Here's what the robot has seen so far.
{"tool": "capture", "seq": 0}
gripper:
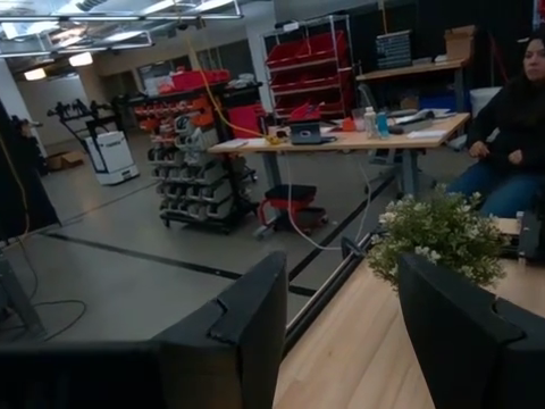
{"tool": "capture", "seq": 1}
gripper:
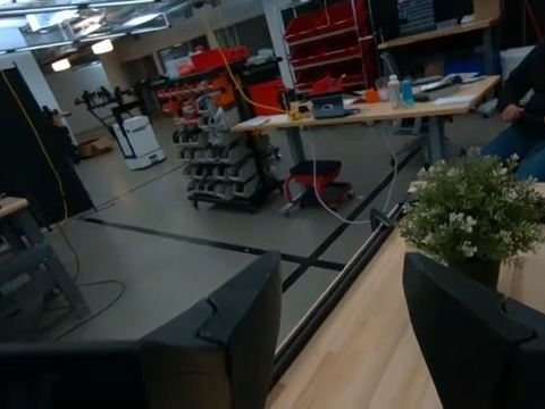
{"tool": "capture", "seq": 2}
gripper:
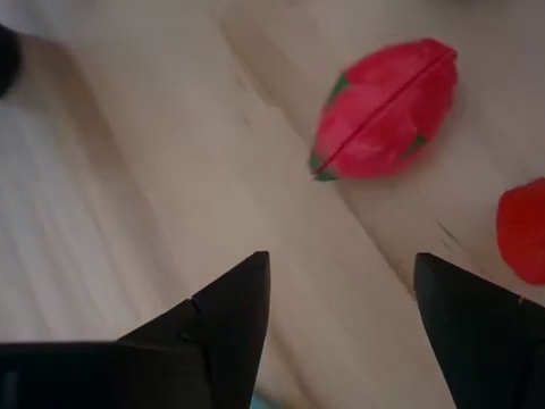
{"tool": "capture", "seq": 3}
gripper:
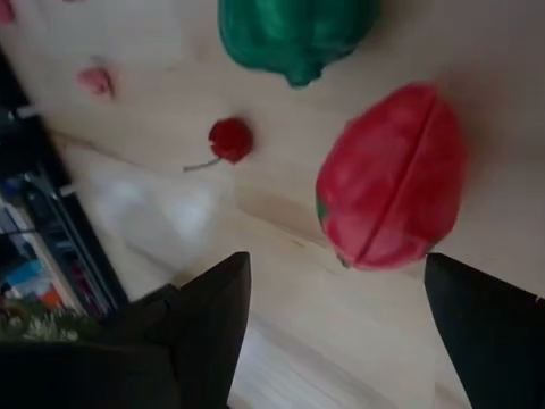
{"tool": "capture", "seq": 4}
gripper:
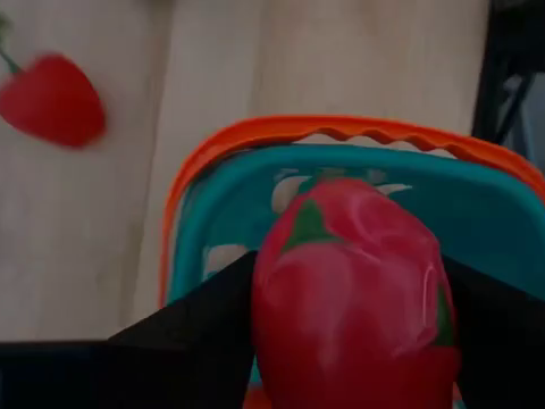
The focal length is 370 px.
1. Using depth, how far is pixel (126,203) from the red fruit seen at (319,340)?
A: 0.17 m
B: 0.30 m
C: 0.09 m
A
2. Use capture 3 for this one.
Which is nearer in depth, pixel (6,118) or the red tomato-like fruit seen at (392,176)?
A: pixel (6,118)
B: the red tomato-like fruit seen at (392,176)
B
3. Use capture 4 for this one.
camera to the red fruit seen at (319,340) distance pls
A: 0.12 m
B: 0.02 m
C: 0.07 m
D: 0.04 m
C
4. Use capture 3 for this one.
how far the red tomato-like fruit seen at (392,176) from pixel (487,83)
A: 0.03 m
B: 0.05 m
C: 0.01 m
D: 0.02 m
B
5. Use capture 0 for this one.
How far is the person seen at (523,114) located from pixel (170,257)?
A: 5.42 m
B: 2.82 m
B
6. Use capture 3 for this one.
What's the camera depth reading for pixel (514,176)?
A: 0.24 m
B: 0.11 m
B
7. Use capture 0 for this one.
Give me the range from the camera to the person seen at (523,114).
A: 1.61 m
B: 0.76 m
A
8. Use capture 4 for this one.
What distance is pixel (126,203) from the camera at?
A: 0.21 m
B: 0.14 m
A
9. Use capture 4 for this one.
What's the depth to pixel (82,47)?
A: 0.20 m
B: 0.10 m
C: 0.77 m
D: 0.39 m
A
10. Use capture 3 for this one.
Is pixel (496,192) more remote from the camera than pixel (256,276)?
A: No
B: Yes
A
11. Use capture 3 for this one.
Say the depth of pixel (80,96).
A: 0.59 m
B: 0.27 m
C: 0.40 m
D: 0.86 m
C
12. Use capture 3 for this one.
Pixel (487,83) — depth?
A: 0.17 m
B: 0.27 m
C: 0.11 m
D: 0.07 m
C
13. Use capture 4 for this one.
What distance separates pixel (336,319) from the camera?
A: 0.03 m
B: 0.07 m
B
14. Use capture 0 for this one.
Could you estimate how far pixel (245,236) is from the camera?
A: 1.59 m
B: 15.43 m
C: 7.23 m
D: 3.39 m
D
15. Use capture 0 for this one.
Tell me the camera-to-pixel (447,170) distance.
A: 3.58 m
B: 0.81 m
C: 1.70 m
A
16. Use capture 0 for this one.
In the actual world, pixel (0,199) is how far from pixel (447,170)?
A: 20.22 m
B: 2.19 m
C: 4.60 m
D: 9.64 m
C
